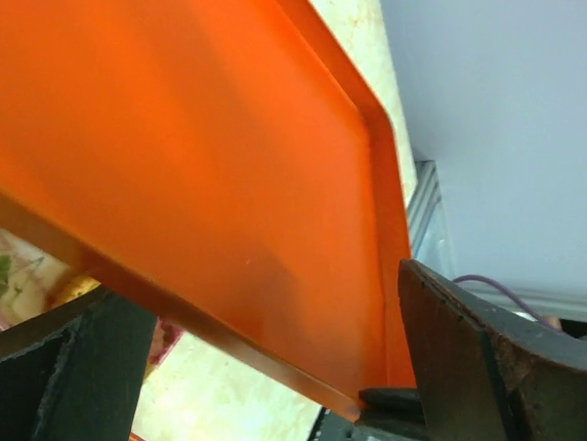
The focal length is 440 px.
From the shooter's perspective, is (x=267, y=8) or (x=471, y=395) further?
(x=267, y=8)

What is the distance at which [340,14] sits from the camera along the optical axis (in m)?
0.439

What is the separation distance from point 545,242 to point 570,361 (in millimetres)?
756

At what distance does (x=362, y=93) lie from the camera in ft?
0.991

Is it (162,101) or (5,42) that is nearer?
(5,42)

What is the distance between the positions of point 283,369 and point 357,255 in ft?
0.346

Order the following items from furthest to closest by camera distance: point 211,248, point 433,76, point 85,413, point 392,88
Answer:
1. point 433,76
2. point 392,88
3. point 211,248
4. point 85,413

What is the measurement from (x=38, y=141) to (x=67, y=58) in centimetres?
2.9

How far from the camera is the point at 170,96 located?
14.8 cm

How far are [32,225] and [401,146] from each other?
0.553 m

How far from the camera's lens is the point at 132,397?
0.393 ft

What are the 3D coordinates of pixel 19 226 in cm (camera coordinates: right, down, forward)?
(-5.2, 0.1, 8.2)

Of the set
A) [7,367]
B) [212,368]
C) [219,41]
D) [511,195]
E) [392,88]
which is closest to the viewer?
[7,367]

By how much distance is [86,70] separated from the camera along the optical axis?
0.122 meters

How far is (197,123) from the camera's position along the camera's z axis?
15.5 cm

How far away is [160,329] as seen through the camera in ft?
0.813

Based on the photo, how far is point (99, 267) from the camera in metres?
0.091

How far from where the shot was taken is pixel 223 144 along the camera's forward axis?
16.4 centimetres

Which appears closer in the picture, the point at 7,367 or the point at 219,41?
the point at 7,367

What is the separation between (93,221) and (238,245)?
0.173 feet

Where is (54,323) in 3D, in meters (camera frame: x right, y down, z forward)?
(-0.049, 0.021, 0.089)

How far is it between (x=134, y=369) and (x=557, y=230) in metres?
0.741

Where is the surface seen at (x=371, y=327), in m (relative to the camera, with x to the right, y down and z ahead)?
(0.035, 0.049, 0.204)
